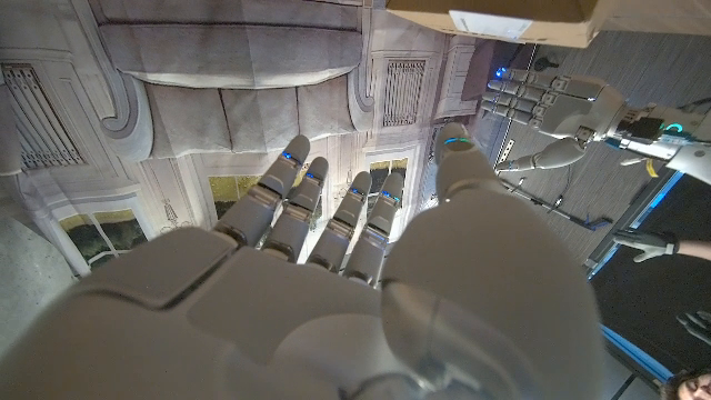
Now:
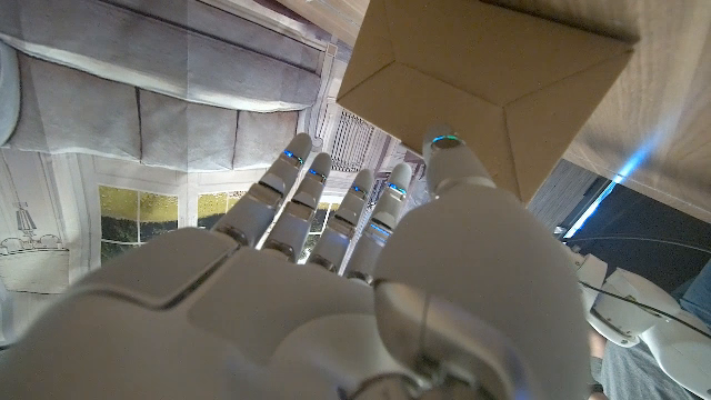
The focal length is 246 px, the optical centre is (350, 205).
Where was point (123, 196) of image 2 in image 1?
[226, 182]
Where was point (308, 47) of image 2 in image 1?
[345, 6]
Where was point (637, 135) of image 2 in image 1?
out of view
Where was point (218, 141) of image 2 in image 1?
[285, 120]
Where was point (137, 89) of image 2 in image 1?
[219, 90]
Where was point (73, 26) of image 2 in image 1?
[171, 51]
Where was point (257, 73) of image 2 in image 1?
[305, 47]
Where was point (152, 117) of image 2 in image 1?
[234, 110]
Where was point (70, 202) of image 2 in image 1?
[193, 194]
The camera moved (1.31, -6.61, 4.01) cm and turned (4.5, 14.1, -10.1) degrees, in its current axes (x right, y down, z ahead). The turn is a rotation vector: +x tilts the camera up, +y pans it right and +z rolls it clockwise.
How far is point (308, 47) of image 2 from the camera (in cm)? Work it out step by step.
Same point in image 1: (345, 6)
Lens distortion: small, but non-square pixels can throw off triangulation
Depth ≈ 60.8 cm
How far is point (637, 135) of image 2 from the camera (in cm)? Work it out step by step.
Same point in image 1: out of view, so can't triangulate
Depth ≈ 24.2 cm
